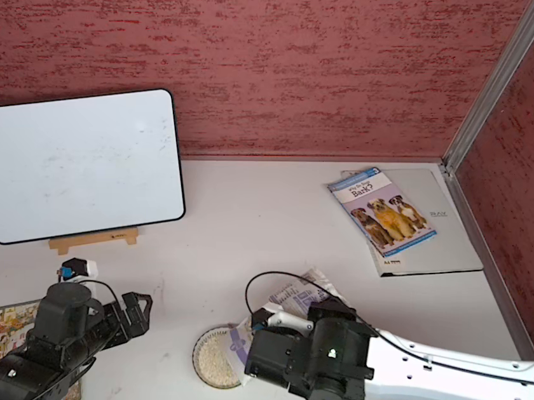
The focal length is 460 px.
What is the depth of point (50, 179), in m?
0.95
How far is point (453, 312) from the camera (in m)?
0.97
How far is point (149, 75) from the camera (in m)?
1.07
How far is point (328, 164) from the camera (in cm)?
125.4
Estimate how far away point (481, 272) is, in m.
1.02
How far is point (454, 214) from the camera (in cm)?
112.7
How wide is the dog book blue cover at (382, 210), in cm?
13.0
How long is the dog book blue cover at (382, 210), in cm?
22.1
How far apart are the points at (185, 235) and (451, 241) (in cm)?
62.3
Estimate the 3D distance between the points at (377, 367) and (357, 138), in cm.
84.6
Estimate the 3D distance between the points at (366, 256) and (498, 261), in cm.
32.6
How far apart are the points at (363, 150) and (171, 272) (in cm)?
63.0
